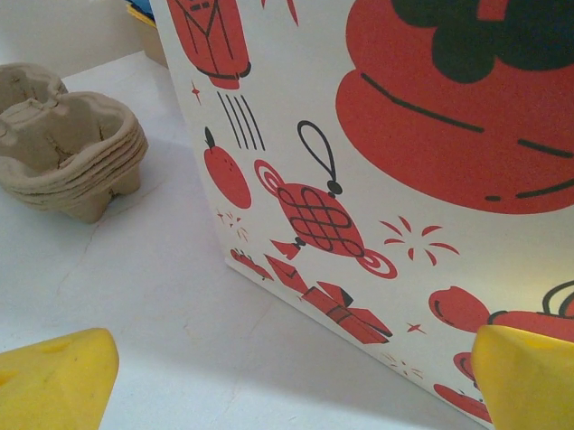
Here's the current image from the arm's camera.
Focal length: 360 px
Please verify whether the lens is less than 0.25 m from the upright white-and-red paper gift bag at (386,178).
Yes
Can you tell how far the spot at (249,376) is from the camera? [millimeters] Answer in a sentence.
The spot at (249,376) is at a depth of 215 mm.
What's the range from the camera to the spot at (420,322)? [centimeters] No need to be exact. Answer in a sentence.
Relative to the camera, the spot at (420,322) sits at a depth of 16 cm.
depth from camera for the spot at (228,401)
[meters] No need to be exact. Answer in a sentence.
The spot at (228,401) sits 0.21 m from the camera.
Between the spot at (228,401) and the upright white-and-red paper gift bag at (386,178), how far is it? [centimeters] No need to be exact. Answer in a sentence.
The Euclidean distance from the upright white-and-red paper gift bag at (386,178) to the spot at (228,401) measures 17 cm.
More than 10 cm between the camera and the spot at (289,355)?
Yes
